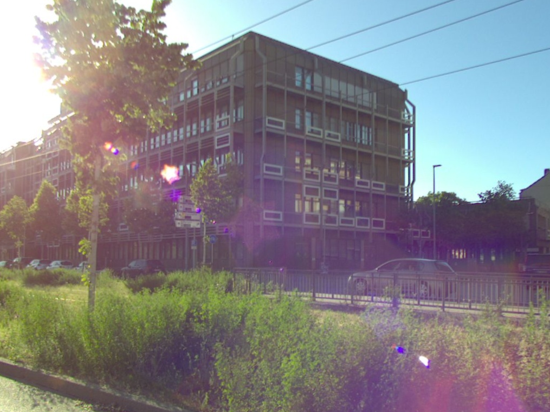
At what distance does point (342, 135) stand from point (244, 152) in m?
13.0

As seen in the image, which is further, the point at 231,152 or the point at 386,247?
the point at 386,247

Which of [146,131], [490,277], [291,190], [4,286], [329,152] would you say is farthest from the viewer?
[329,152]

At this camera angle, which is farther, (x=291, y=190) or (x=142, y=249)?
(x=142, y=249)

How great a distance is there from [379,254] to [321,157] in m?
13.8

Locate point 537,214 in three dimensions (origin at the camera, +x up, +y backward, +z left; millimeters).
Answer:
(-1088, -71866, -34083)

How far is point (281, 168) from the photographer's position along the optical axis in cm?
4893

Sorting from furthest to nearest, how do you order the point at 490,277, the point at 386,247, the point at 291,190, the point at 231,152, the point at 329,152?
the point at 386,247 > the point at 329,152 > the point at 291,190 > the point at 231,152 > the point at 490,277

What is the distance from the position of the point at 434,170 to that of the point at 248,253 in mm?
16767

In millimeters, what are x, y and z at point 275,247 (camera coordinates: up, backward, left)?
(-3655, -49078, -25)

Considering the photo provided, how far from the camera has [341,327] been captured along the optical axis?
11283 millimetres

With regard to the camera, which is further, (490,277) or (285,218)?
(285,218)

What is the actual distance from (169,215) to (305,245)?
13986 mm

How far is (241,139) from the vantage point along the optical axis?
48.8m

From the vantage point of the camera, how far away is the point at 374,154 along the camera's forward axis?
57.6 metres

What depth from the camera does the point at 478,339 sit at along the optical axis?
31.0 feet

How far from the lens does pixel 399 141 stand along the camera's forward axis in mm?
61089

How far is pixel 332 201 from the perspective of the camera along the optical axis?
2091 inches

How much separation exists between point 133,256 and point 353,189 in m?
26.9

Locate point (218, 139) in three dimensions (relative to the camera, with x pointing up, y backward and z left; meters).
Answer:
(5.81, -48.91, 5.05)

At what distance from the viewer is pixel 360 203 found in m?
57.7

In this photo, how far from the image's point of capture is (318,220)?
5172 cm

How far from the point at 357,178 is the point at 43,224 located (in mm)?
34667
